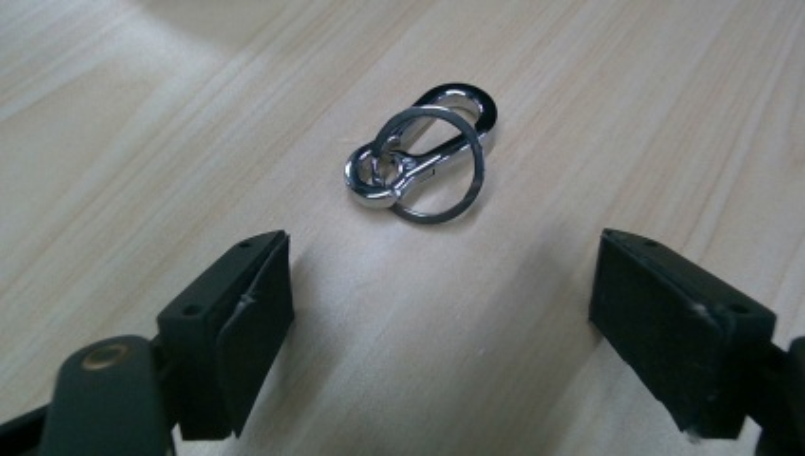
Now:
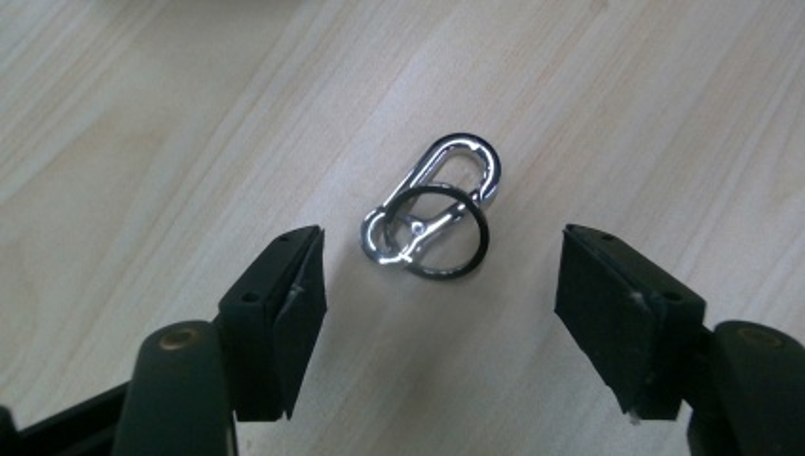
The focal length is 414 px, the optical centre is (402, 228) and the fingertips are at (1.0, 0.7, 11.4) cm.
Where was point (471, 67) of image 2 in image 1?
[468, 35]
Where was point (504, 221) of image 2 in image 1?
[502, 171]
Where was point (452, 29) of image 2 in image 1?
[450, 5]
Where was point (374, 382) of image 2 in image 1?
[351, 338]
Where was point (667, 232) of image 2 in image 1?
[682, 189]
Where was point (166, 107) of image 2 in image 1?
[165, 58]
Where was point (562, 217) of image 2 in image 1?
[565, 171]
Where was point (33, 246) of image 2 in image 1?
out of view
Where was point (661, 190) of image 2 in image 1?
[670, 149]
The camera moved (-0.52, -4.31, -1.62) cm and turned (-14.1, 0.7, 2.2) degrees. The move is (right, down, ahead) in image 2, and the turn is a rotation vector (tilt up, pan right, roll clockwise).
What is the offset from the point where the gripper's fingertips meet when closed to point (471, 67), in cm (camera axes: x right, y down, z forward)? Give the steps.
Same point in image 1: (468, 35)
Lens distortion: small
Corrected for the turn = (468, 35) rotated by (14.1, -0.7, -2.2) degrees = (463, -111)
Shift in y = -111 - 67 = -178 px
Pixels from centre = -111 - 228 = -339 px
Depth = (focal length * move down - pixels from centre * move ahead) / shift = (414 * (-4.31) - (-339) * (-1.62)) / (-178) = (-1784.34 - 549.18) / (-178) = -2333.52 / (-178) = 13.1 cm
Right of the camera = (x - centre x) * depth / focal length = (471 - 402) * 13.1 / 414 = 2.2 cm
Down from the camera = (y - centre y) * depth / focal length = (67 - 228) * 13.1 / 414 = -5.1 cm
From the fingertips = (right, down, depth) - fingertips = (2.2, -5.1, 13.1) - (1.0, 0.7, 11.4) = (1.2, -5.8, 1.7) cm
Between the fingers? no
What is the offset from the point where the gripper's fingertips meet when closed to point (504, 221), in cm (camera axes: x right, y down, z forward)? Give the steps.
Same point in image 1: (502, 171)
Lens distortion: small
Corrected for the turn = (502, 171) rotated by (14.1, -0.7, -2.2) degrees = (499, 58)
Shift in y = 58 - 221 = -163 px
Pixels from centre = 58 - 228 = -170 px
Depth = (focal length * move down - pixels from centre * move ahead) / shift = (414 * (-4.31) - (-170) * (-1.62)) / (-163) = (-1784.34 - 275.4) / (-163) = -2059.74 / (-163) = 12.6 cm
Right of the camera = (x - centre x) * depth / focal length = (504 - 402) * 12.6 / 414 = 3.1 cm
Down from the camera = (y - centre y) * depth / focal length = (221 - 228) * 12.6 / 414 = -0.2 cm
From the fingertips = (right, down, depth) - fingertips = (3.1, -0.2, 12.6) - (1.0, 0.7, 11.4) = (2.1, -0.9, 1.2) cm
Between the fingers? maybe
